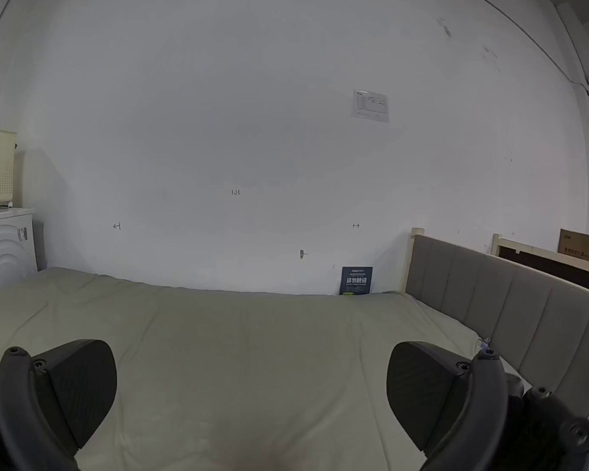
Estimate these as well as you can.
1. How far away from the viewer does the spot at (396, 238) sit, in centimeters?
Roughly 127.8 centimeters.
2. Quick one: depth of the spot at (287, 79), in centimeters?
Roughly 106.4 centimeters.
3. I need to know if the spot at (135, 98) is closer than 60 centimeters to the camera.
No.
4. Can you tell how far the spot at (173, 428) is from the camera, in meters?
Roughly 0.332 meters.
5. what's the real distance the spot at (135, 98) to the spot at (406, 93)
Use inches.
Roughly 59.4 inches.
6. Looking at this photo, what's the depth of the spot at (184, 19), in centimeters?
Roughly 89.7 centimeters.
